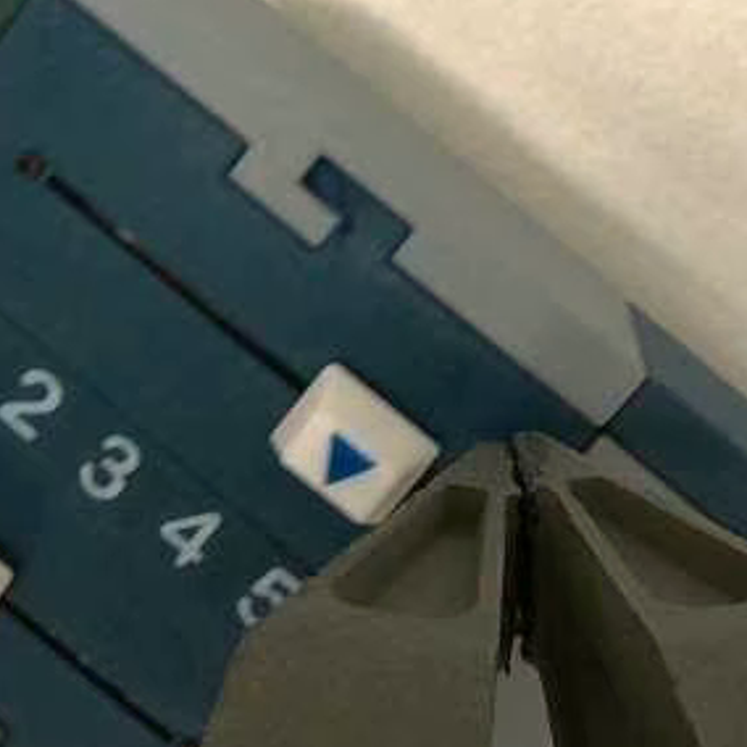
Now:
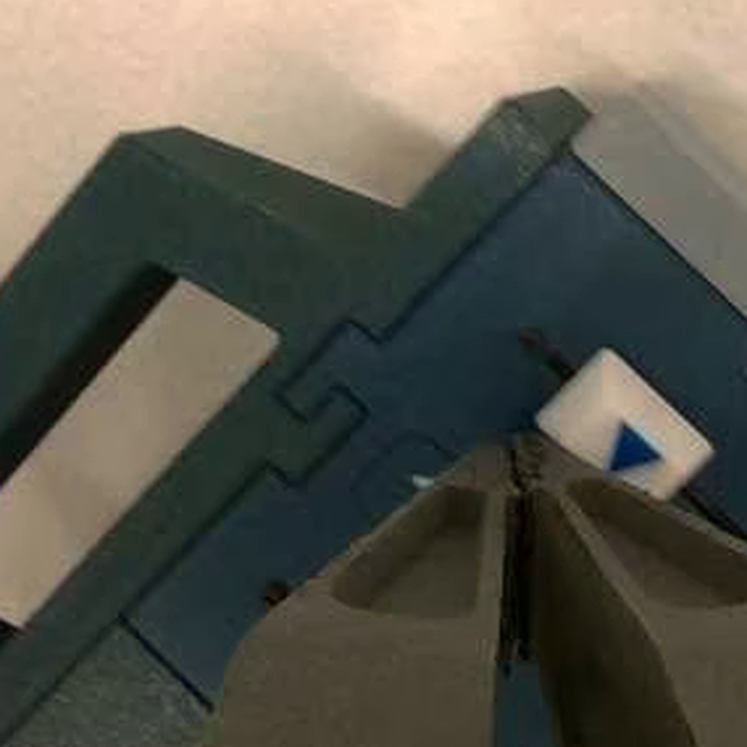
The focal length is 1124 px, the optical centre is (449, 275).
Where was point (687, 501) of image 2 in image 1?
[192, 306]
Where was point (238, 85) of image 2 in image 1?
out of view
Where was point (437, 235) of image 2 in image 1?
out of view
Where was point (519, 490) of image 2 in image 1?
on the gripper
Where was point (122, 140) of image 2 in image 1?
out of view
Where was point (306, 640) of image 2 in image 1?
on the gripper
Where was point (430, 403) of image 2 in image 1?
out of view
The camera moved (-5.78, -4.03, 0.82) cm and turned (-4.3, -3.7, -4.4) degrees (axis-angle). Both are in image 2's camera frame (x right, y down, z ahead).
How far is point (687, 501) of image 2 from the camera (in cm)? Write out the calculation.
In image 1: (192, 306)
Lens distortion: small
Corrected for the turn = (192, 306) rotated by (4.3, 3.7, 4.4) degrees = (269, 205)
Shift in x = 269 - 687 = -418 px
Pixels from centre = 269 - 449 = -180 px
Depth = (focal length * move right - pixels from centre * move ahead) / shift = (1124 * (-5.78) - (-180) * 0.82) / (-418) = (-6496.72 - (-147.6)) / (-418) = -6349.12 / (-418) = 15.2 cm
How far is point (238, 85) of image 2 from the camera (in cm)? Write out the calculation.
In image 1: out of view, so can't triangulate
Depth by eye: about 24.1 cm
